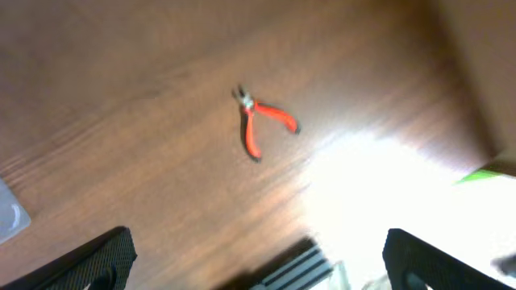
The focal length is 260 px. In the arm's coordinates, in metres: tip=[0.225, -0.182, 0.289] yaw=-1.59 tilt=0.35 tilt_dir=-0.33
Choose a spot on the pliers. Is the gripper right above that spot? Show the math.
Pliers: at (251, 105)
Spot straight below the gripper: (234, 147)
Error right in the image ≈ 0.025 m
Error up in the image ≈ 0.062 m
Image right, in the arm's axes = (cos(yaw), sin(yaw)) = (cos(-1.59), sin(-1.59)) = (-0.019, -1.000)
Image up, in the arm's axes = (-sin(yaw), cos(yaw)) = (1.000, -0.019)
Move = error right × image right + error up × image up = 0.025 × (-0.019, -1.000) + 0.062 × (1.000, -0.019) = (0.062, -0.026) m
Goal = tip + move = (0.225, -0.182) + (0.062, -0.026) = (0.287, -0.208) m
Distance to move = √(0.062² + (-0.026)²) = 0.067 m
Lined up (within 0.02 m)? 0.067 ≥ 0.02, so no
